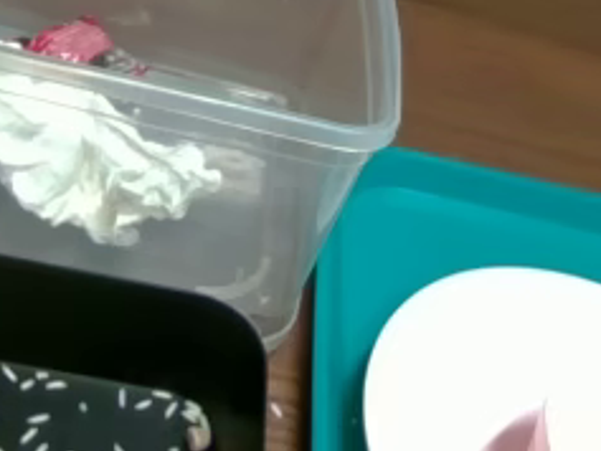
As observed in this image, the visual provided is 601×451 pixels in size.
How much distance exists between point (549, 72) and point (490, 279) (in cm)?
27.8

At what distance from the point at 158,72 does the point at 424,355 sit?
0.211 metres

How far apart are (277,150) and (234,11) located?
0.580 ft

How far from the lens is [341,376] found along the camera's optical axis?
311mm

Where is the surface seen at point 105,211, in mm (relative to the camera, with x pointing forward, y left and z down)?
(278, 66, -5)

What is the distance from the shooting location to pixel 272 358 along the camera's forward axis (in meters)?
0.315

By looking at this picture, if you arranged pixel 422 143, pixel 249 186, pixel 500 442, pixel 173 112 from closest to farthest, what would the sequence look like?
pixel 173 112, pixel 249 186, pixel 500 442, pixel 422 143

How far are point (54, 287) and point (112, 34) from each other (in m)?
0.196

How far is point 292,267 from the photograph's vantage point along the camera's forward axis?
29.5 centimetres

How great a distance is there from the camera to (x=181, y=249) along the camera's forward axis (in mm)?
288

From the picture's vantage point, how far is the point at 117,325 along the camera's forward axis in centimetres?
27.1

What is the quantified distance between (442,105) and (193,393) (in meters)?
0.279

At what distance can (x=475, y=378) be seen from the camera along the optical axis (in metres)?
0.318

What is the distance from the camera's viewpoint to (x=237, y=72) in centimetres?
42.8

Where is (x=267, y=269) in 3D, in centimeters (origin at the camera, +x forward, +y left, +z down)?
(29.6, 1.2, 1.6)

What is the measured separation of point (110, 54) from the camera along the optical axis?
1.282 feet

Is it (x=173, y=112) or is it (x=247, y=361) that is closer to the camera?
(x=173, y=112)

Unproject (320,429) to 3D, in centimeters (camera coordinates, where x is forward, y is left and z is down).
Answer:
(28.0, -0.6, 6.8)

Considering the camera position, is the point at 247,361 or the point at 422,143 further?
the point at 422,143

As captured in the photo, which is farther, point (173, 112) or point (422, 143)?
point (422, 143)

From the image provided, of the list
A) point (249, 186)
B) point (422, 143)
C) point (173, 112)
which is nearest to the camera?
point (173, 112)

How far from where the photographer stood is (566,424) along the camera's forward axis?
258 millimetres

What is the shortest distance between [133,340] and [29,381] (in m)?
0.037
